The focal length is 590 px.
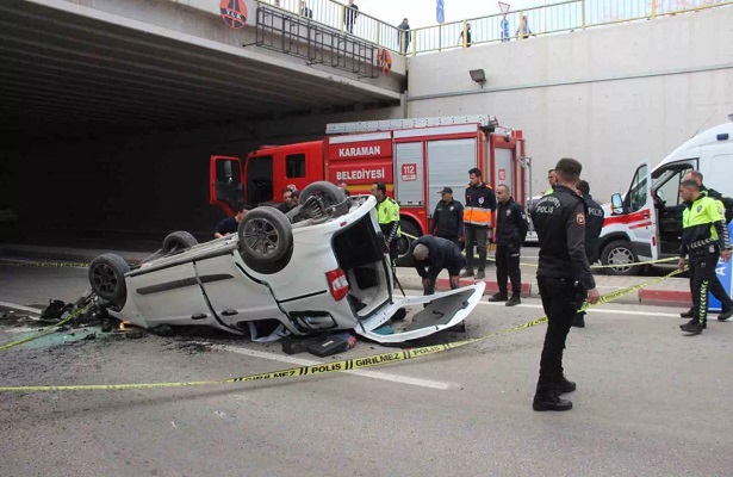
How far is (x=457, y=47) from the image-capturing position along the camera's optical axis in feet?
59.8

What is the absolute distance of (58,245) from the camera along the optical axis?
1875 centimetres

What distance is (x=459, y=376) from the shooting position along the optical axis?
4.80 m

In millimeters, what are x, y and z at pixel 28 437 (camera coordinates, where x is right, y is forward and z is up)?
(-2172, 3775, -1273)

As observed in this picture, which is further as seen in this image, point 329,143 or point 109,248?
point 109,248

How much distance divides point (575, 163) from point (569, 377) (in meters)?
1.77

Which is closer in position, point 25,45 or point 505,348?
point 505,348

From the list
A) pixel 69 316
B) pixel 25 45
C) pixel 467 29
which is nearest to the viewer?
pixel 69 316

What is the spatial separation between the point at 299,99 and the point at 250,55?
205 inches

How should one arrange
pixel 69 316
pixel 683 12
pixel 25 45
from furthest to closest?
pixel 683 12 > pixel 25 45 > pixel 69 316

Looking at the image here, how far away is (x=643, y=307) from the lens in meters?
7.55

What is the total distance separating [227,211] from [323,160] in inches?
115

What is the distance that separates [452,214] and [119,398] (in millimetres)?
5929

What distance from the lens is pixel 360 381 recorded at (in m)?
4.75

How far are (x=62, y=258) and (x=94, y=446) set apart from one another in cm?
1319

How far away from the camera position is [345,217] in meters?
5.11

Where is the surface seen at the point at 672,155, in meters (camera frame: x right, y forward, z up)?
(4.88, 9.37, 1.32)

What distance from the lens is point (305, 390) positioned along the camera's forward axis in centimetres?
456

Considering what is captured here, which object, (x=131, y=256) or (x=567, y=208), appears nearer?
(x=567, y=208)

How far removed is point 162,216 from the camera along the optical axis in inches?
1013

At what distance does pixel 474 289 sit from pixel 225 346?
2.57 m

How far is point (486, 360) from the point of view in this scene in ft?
17.1

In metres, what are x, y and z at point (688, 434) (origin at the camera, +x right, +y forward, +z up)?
(1.95, 3.56, -1.19)
